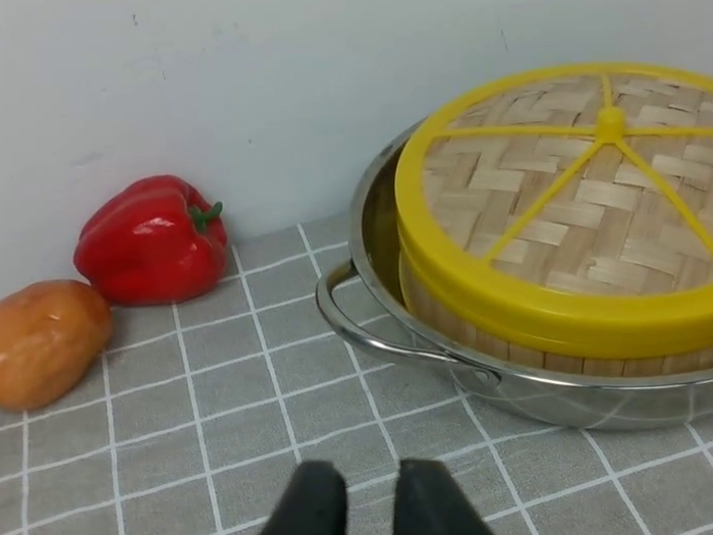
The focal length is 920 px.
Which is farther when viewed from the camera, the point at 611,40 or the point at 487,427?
the point at 611,40

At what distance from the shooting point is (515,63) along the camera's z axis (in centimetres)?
62.1

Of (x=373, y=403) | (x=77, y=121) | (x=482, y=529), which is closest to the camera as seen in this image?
(x=482, y=529)

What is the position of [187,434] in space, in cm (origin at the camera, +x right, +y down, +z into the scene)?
(-9.1, 9.1, 49.4)

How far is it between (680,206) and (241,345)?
25.6 centimetres

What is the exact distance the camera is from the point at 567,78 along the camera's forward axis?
20.82 inches

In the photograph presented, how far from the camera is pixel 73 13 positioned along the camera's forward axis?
1.670ft

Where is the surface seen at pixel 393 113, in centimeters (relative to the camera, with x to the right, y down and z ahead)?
(2.5, -10.2, 61.1)

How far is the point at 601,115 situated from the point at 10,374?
0.34 m

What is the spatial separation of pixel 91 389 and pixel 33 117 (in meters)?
0.16

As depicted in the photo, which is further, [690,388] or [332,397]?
[332,397]

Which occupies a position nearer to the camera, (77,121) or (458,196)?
(458,196)

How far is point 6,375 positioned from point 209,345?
0.11 meters

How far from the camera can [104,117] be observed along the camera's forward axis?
54.9 centimetres

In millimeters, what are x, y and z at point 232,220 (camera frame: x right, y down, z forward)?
(-83, -32, 620)

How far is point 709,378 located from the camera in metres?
0.40

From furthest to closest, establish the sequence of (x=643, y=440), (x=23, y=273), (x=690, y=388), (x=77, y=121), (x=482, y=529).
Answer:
(x=23, y=273), (x=77, y=121), (x=643, y=440), (x=690, y=388), (x=482, y=529)

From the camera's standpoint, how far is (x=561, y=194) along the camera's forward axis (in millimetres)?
450

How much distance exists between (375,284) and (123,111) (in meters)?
0.20

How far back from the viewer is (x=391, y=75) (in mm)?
595

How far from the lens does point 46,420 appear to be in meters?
0.52

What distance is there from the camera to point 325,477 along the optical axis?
0.355 feet

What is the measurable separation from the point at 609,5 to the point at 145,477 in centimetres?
42.1
